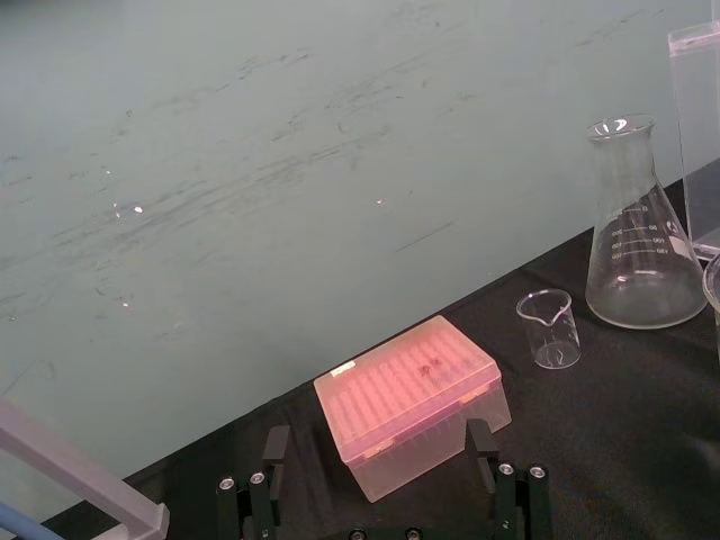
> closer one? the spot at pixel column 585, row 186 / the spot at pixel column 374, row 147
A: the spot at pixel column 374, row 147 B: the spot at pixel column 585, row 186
A: the spot at pixel column 374, row 147
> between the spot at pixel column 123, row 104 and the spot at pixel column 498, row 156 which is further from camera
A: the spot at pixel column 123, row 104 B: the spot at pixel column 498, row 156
B: the spot at pixel column 498, row 156
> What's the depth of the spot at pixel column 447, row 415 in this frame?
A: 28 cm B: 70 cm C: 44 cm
A: 28 cm
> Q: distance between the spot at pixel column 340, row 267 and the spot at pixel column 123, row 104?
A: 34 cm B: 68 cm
A: 34 cm
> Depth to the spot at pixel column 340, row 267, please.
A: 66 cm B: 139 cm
A: 66 cm
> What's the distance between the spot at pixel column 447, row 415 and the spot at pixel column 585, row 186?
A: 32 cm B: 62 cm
B: 62 cm
